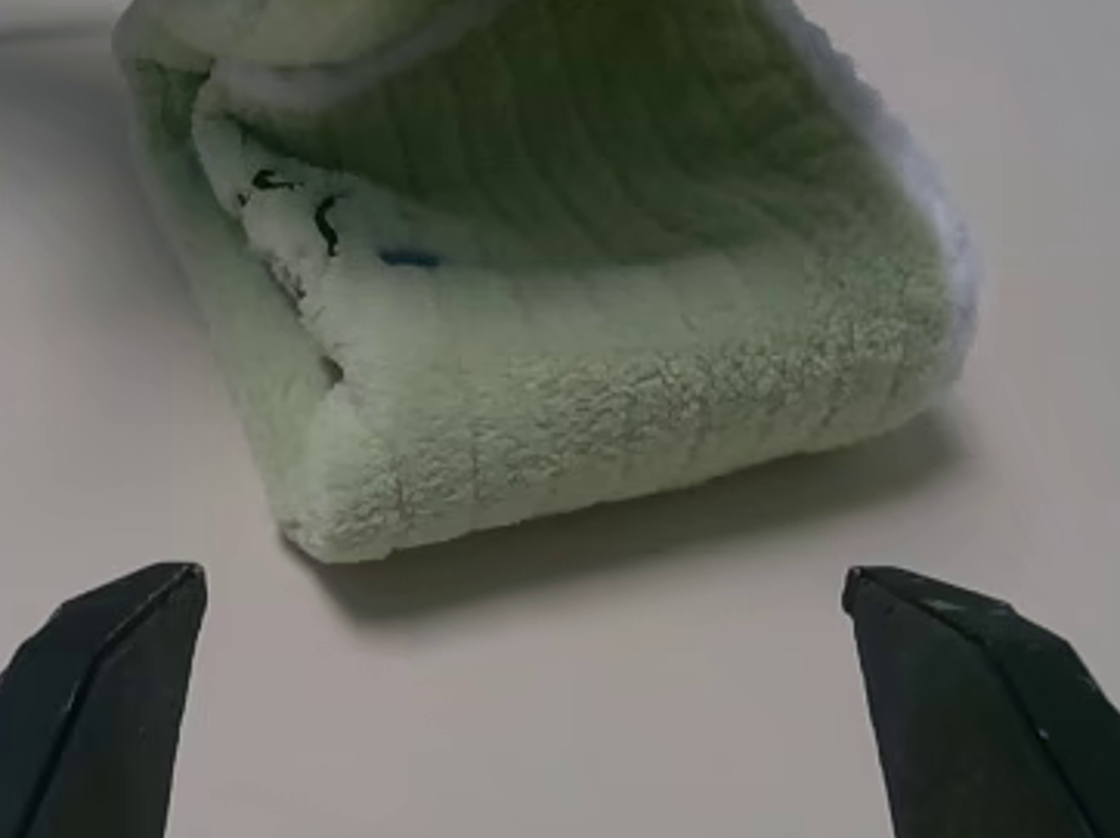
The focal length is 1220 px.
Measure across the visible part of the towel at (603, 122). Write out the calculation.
True size ≈ 14.2 cm
Opposite edges: (156, 193), (865, 82)
Size in pixels = sqrt((865 - 156)^2 + (193 - 82)^2) = 718 px
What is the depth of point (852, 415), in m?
0.206
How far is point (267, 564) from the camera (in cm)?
20.5
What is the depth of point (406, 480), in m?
0.189
